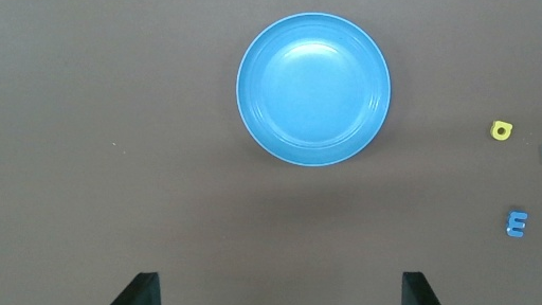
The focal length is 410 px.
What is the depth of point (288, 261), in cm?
59.5
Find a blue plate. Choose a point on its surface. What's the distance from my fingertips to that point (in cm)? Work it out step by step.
Where the fingertips would meet: at (282, 281), depth: about 16.4 cm
Blue plate: at (312, 78), depth: about 54.3 cm
Forward = object depth - fingertip depth = 54.3 - 16.4 = 37.9 cm
Right of the fingertips: about 1.6 cm
Down from the fingertips: about -12.5 cm
Straight-line distance = sqrt(forward^2 + right^2 + down^2) = sqrt(37.9^2 + 1.6^2 + (-12.5)^2) = 39.9 cm
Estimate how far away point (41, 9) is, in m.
0.539
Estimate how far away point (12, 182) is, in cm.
58.3
